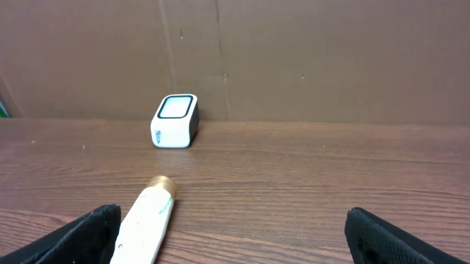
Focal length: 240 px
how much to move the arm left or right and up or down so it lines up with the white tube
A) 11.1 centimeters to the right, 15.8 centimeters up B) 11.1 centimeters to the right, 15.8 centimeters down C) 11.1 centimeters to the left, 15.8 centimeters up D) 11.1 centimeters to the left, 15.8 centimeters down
D
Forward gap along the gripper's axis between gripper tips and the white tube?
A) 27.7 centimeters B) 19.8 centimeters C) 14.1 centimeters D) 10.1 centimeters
C
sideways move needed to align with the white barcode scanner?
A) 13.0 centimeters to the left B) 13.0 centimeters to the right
A
